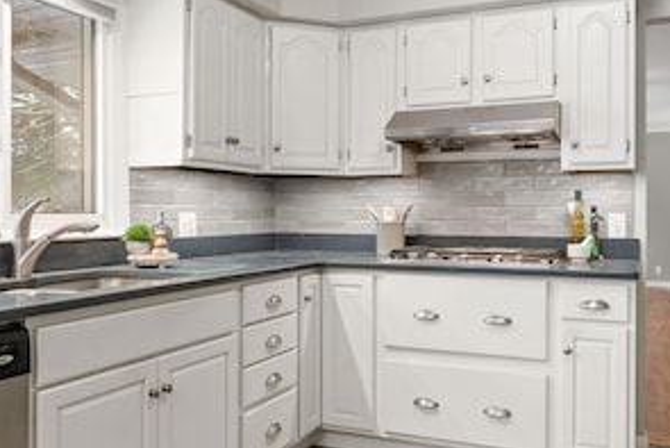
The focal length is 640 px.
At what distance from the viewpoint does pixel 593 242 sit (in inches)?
121

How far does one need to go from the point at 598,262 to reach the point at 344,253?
142cm

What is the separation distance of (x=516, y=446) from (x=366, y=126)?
5.91 feet

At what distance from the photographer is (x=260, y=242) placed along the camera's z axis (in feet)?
12.7

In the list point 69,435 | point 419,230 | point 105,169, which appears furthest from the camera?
point 419,230

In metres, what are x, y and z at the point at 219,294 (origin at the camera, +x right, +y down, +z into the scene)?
(-0.43, 0.26, 2.44)

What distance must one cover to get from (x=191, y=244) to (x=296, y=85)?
104 centimetres

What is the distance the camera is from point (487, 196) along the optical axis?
3509 mm

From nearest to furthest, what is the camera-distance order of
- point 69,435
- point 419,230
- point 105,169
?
point 69,435, point 105,169, point 419,230

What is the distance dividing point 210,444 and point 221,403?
0.49ft

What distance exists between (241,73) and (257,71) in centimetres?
15

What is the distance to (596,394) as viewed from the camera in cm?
264

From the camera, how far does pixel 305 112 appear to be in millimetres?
3553

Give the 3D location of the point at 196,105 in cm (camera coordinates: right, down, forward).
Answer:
(-64, -55, 302)

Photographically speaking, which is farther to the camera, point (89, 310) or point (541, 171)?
point (541, 171)

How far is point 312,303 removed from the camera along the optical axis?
10.1 feet

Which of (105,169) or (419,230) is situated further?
(419,230)

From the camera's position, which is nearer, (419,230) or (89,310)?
(89,310)

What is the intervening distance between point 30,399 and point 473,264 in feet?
6.17

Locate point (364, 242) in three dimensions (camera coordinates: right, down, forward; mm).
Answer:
(182, 107, 3806)

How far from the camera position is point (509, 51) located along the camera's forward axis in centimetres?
319

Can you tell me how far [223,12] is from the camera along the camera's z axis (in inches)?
126

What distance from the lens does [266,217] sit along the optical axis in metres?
3.96
